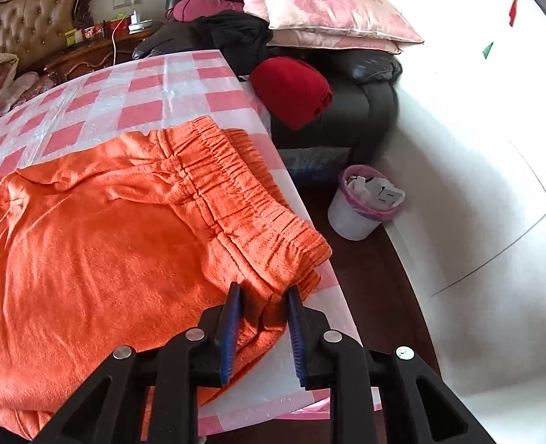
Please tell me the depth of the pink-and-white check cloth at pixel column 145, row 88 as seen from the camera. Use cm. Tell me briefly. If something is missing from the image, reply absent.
About 27.9 centimetres.
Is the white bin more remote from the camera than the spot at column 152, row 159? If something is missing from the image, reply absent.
Yes.
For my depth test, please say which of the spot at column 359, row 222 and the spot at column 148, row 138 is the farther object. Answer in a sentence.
It would be the spot at column 359, row 222.
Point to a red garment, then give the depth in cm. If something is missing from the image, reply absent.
column 293, row 88, 53.7 centimetres
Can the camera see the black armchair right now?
Yes.
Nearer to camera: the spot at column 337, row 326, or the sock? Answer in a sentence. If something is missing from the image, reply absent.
absent
